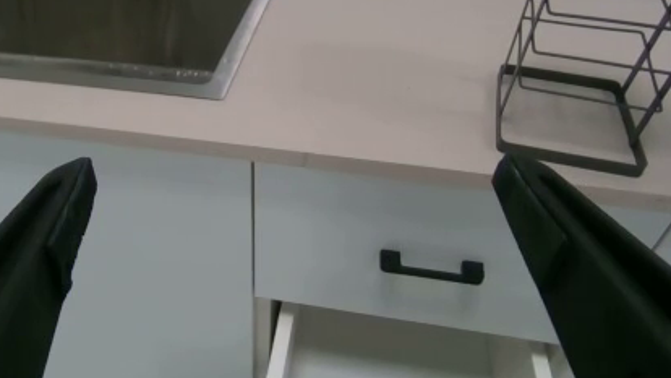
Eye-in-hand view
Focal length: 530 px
The z-distance from the camera to the spot at pixel <250, 151> is 18.3 inches.
When the spot at pixel <313, 17> and the spot at pixel <248, 171> are compared by distance to the camera, the closer is the spot at pixel <248, 171>.
Relative to the camera, the spot at pixel <352, 180> sits at a depth of 19.5 inches.
The range from the camera to the spot at pixel <334, 114> is 20.2 inches.
